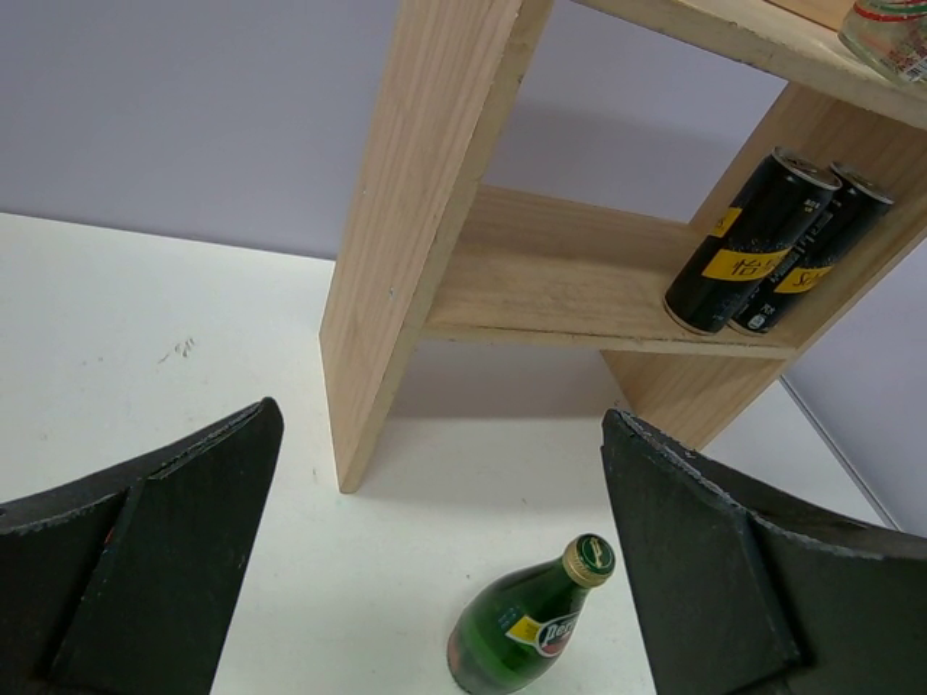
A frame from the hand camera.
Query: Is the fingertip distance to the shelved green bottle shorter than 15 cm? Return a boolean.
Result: false
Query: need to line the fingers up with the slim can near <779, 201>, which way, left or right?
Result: The answer is right.
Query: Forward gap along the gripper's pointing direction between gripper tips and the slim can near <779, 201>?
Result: Around 25.8 cm to go.
